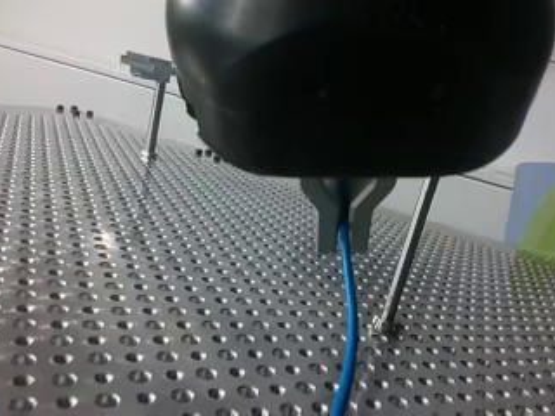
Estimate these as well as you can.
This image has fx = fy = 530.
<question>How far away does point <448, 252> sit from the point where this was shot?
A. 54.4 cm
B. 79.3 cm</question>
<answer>A</answer>
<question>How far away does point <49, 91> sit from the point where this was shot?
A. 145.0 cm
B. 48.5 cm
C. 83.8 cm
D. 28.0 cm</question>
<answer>A</answer>
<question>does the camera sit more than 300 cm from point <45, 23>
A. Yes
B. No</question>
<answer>B</answer>
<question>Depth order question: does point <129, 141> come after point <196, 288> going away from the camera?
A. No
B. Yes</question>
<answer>B</answer>
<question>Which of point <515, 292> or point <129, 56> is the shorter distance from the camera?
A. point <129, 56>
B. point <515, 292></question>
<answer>B</answer>
